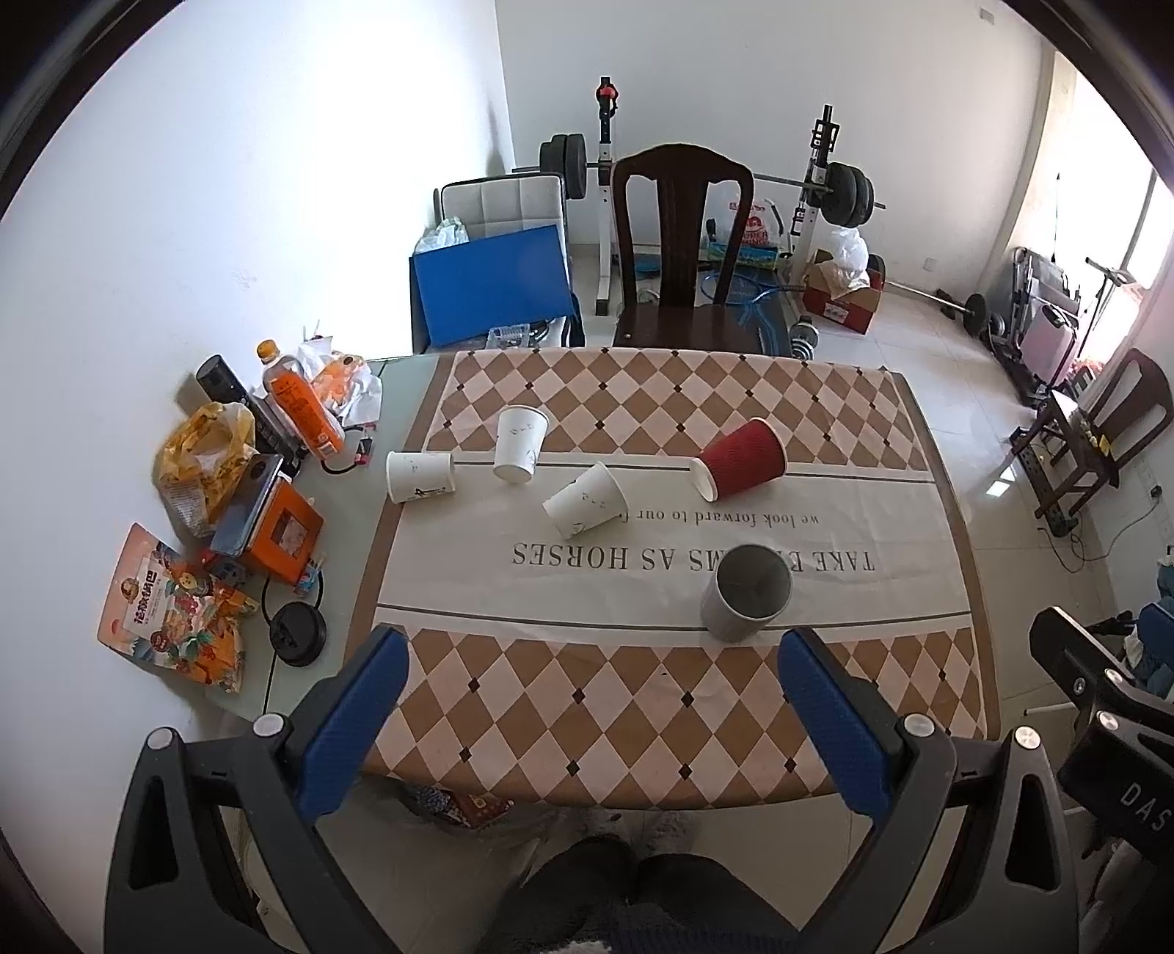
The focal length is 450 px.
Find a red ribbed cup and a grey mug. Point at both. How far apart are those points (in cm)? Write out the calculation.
Red ribbed cup: at (742, 458), depth ≈ 55.0 cm
Grey mug: at (748, 590), depth ≈ 48.8 cm
Offset in the image plane ≈ 15.7 cm
Depth offset = 55.0 − 48.8 = 6.2 cm
Total distance = √(offset in the image plane² + depth offset²) = √(15.7² + 6.2²) = 16.9 cm
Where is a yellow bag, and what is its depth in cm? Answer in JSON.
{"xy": [205, 458], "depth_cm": 44.4}
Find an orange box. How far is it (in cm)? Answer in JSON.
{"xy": [282, 533], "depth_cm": 52.2}
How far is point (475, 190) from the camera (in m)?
1.166
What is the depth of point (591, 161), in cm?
175.8
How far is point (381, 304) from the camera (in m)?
1.007
